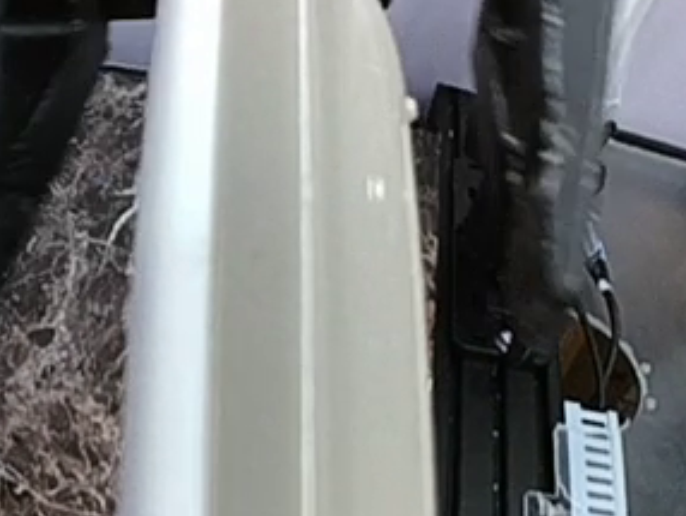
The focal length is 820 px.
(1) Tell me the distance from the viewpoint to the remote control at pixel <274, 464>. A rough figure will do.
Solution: ~5 centimeters
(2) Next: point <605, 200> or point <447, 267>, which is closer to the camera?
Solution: Point <447, 267>
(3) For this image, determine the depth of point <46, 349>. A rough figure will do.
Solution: ~47 centimeters
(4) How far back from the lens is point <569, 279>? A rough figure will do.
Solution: ~8 centimeters
